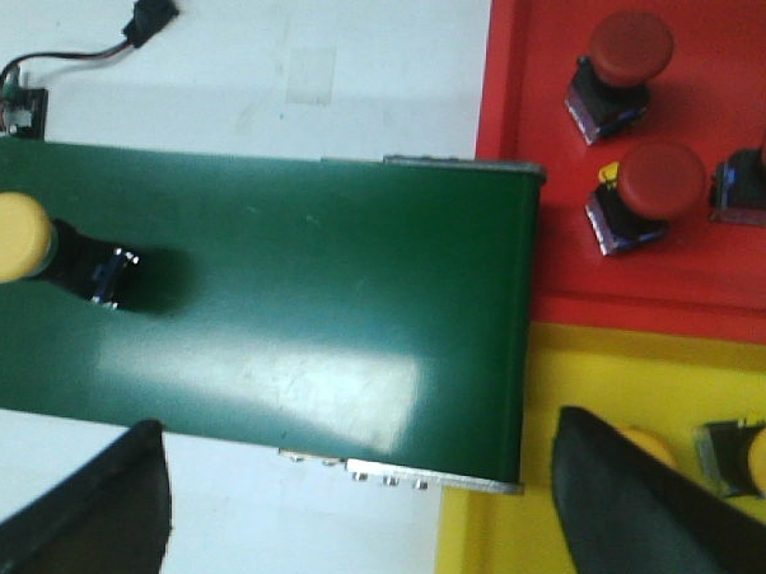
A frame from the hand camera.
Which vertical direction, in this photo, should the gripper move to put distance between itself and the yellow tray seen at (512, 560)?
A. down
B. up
B
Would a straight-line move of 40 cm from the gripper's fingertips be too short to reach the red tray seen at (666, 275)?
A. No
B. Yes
A
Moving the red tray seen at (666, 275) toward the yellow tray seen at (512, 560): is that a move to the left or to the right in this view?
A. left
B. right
A
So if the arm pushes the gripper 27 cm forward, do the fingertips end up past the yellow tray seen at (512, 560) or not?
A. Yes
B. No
A
